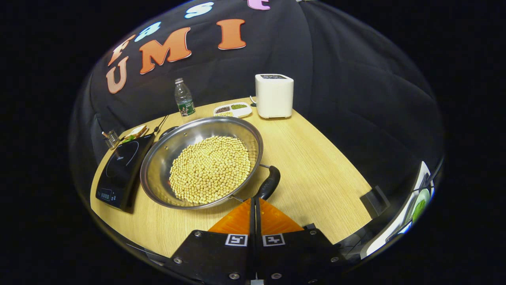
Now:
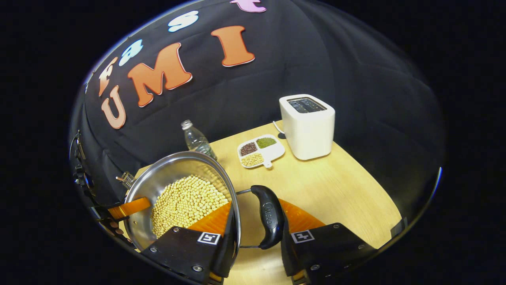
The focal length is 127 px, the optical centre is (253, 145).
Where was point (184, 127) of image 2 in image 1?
[176, 82]
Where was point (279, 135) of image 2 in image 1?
[251, 104]
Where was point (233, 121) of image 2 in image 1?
[216, 94]
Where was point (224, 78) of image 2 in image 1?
[217, 58]
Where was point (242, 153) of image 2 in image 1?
[216, 112]
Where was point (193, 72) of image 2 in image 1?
[192, 50]
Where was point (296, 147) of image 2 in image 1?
[260, 107]
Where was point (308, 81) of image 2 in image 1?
[289, 69]
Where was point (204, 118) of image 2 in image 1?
[193, 87]
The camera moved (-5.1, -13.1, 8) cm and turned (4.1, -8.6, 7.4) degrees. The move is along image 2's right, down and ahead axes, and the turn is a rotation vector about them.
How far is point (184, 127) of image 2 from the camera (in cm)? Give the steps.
Same point in image 1: (176, 82)
Lens distortion: too large to triangulate
Estimated depth ~ 30.1 cm
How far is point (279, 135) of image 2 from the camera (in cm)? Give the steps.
Same point in image 1: (251, 104)
Lens distortion: too large to triangulate
Estimated depth ~ 49.0 cm
